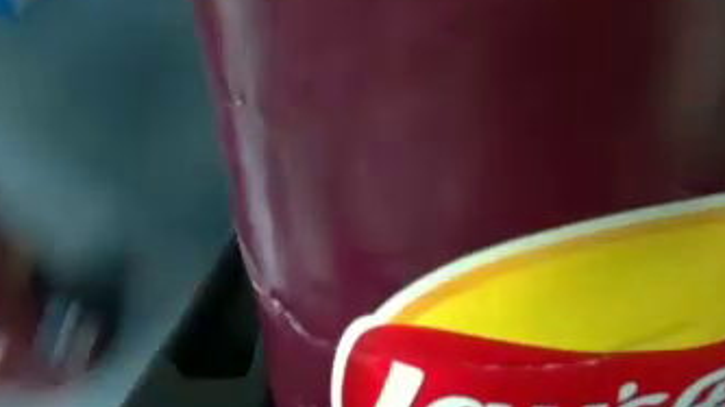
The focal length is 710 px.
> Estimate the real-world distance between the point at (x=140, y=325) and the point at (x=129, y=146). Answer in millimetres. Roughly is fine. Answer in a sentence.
A string stretched from the point at (x=140, y=325) to the point at (x=129, y=146) would measure 128 millimetres.
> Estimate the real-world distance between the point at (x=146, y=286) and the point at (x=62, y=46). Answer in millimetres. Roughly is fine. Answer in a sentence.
A string stretched from the point at (x=146, y=286) to the point at (x=62, y=46) would measure 234 millimetres.
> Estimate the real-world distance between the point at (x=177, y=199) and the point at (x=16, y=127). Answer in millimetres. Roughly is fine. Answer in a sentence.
A string stretched from the point at (x=177, y=199) to the point at (x=16, y=127) would measure 146 millimetres.
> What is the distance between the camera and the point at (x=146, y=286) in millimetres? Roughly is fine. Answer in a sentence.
The depth of the point at (x=146, y=286) is 383 millimetres.
